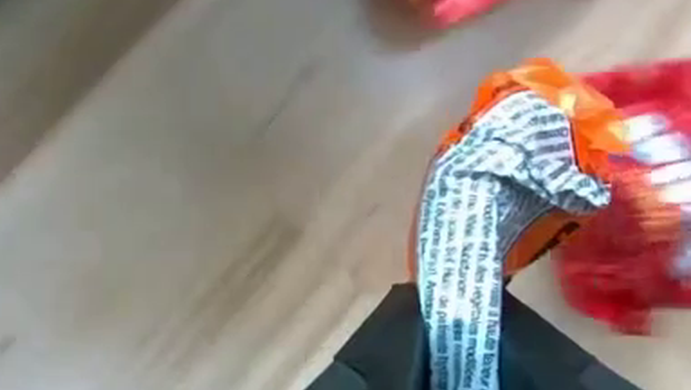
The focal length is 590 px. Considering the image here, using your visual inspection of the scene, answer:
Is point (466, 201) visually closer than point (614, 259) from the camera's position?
Yes

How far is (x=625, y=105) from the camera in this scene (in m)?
0.143

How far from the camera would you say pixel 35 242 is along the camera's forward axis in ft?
0.443

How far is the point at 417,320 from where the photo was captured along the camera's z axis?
3.37 inches

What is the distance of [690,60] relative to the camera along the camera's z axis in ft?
0.485

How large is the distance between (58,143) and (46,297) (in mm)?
34

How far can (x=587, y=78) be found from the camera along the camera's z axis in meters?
0.147

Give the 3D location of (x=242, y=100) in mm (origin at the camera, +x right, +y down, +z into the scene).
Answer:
(-24, -22, 139)

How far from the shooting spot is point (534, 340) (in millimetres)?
78

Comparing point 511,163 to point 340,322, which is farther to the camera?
point 340,322

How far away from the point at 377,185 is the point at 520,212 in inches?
2.24

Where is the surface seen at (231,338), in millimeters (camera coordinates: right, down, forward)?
(-27, 35, 142)

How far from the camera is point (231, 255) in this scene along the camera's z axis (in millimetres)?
141

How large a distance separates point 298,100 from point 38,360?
0.083 meters

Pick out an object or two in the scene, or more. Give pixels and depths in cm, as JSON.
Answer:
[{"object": "orange candy packet", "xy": [509, 228], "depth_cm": 9.2}]

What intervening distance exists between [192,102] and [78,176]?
0.098 feet

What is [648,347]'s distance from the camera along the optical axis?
0.158 meters

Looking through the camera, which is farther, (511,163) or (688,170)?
(688,170)
